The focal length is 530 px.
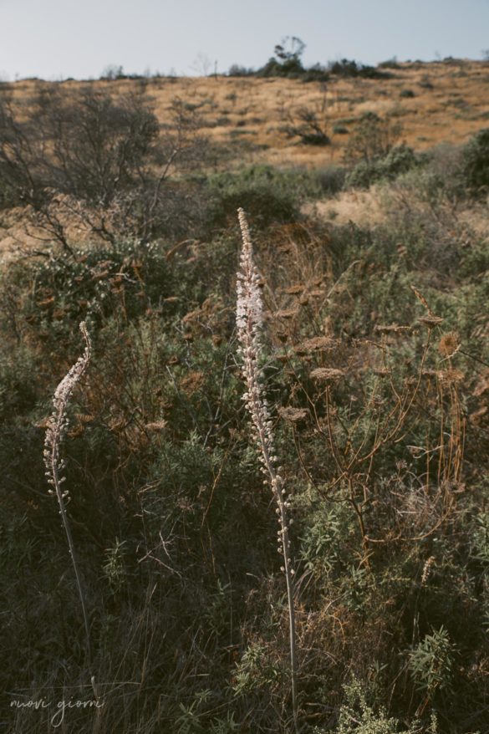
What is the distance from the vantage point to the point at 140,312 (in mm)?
6059

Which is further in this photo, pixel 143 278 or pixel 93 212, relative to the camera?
pixel 93 212

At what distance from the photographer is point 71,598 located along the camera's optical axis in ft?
8.84

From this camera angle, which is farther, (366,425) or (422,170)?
(422,170)

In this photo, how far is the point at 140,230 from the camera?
8.91m

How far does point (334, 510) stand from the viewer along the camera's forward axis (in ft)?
9.20

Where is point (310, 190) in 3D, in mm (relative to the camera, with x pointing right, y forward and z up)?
(1611, 12992, 4313)

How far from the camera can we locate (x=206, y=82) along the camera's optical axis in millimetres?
47875

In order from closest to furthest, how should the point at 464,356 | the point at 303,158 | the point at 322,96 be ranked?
the point at 464,356
the point at 303,158
the point at 322,96

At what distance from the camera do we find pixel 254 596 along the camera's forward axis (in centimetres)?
272

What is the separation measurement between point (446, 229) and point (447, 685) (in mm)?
6617

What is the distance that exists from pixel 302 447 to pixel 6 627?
2.03 meters

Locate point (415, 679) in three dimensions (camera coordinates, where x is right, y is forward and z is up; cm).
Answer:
(74, 232, -136)

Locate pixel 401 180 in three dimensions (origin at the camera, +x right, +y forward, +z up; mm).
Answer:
(3223, 10922, 3831)

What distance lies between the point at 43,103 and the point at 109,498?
43.4 feet

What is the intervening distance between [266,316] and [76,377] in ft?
9.24

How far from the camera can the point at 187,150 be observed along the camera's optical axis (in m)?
9.83

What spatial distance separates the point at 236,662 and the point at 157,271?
5069mm

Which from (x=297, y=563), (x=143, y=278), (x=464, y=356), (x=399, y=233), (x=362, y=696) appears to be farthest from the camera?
(x=399, y=233)

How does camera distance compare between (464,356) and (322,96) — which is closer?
(464,356)

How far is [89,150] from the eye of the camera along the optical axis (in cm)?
1084

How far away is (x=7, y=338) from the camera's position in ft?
16.9

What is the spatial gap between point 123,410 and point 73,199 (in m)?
6.38
